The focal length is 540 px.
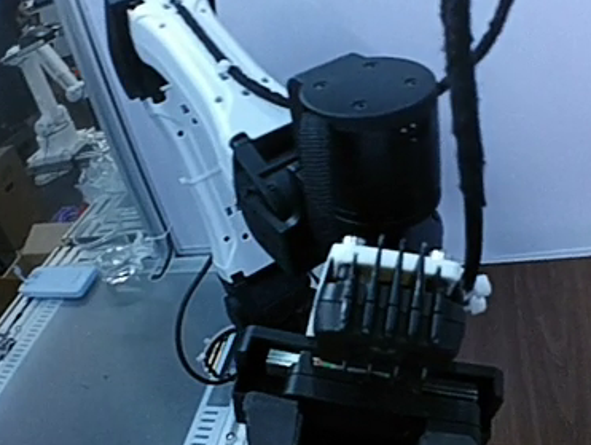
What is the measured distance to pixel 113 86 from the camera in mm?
705

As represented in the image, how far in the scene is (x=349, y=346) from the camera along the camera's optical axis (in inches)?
6.11

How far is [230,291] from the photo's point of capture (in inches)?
21.40

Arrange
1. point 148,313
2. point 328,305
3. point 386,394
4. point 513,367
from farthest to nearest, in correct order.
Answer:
point 148,313, point 513,367, point 386,394, point 328,305

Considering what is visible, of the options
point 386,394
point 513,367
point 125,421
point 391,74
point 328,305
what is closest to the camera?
point 328,305

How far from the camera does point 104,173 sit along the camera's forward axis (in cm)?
107.9

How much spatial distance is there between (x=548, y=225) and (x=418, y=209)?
0.538 meters

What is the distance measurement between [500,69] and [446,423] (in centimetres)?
51.0

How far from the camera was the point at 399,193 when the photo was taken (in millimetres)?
221

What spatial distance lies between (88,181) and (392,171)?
1.016 m

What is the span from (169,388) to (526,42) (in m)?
0.586

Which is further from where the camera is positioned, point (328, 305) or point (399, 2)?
point (399, 2)

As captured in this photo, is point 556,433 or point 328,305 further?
point 556,433

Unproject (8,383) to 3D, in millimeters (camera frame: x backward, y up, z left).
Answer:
(-697, -235, 424)

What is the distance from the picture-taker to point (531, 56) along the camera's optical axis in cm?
56.0

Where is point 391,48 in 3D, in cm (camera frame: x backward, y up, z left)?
(-59.3, 19.9, -10.8)

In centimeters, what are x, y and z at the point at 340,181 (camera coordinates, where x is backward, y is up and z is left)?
(-22.6, 1.7, -1.9)

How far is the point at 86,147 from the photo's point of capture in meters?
1.296

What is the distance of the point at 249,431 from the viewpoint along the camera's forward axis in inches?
6.70

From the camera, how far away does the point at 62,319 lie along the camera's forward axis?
0.797m

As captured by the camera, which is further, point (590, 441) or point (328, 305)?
point (590, 441)

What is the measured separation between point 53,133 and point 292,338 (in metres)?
1.296

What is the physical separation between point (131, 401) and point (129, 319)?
0.161 meters
